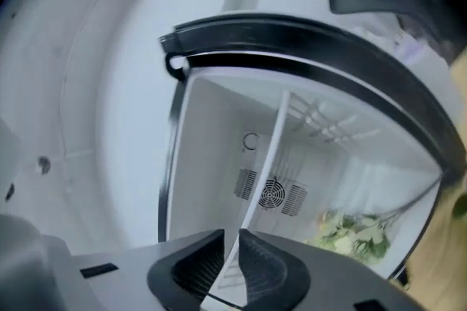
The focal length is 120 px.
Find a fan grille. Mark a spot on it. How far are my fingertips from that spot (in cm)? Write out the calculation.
Where the fingertips would meet: pixel (223, 229), depth ~ 10.7 cm
Fan grille: pixel (272, 193), depth ~ 33.8 cm
Ahead = object depth - fingertip depth = 33.8 - 10.7 = 23.1 cm
Right of the fingertips ~ 12.8 cm
Down from the fingertips ~ 0.7 cm
Straight-line distance = sqrt(ahead**2 + right**2 + down**2) = sqrt(23.1**2 + 12.8**2 + 0.7**2) = 26.4 cm
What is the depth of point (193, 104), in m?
0.150
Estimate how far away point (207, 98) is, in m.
0.162
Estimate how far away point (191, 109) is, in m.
0.153
